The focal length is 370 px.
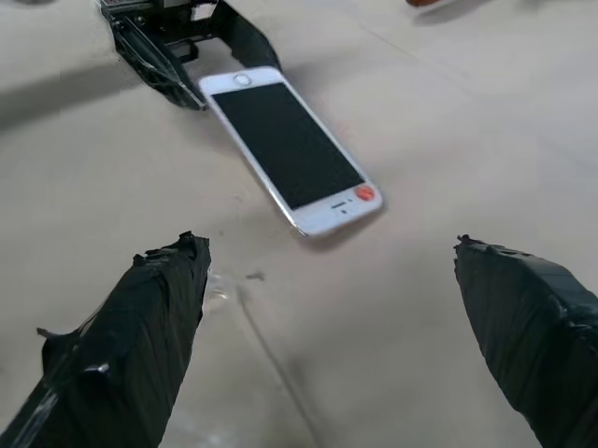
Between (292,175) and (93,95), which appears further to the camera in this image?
(93,95)

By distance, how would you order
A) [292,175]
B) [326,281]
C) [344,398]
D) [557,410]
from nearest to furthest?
[557,410] < [344,398] < [326,281] < [292,175]

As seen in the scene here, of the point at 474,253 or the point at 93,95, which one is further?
the point at 93,95

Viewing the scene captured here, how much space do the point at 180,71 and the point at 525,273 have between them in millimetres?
210

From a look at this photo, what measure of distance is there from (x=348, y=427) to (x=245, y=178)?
0.138m

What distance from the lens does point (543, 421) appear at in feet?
0.216

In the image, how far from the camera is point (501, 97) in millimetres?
246

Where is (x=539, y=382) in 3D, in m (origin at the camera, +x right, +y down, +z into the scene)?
(0.045, 0.029, 0.066)

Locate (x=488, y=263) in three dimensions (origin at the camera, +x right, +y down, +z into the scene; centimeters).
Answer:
(4.5, 0.9, 8.5)

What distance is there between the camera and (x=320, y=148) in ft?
0.705

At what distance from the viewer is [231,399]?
0.437 ft

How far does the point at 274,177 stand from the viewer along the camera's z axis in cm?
19.9

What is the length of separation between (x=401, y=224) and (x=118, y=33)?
20.2 cm

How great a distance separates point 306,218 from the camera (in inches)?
7.30

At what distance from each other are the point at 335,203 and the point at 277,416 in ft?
0.343

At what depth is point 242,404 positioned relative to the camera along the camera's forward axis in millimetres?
132

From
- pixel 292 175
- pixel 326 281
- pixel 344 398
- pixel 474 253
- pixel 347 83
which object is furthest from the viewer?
pixel 347 83

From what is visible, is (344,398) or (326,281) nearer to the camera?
(344,398)

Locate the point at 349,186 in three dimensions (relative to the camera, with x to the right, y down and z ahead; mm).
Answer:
(30, -20, 199)

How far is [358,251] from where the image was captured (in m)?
0.174

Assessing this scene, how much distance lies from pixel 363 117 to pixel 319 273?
122 mm

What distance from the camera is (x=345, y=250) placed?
175 mm

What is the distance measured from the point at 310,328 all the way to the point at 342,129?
133mm
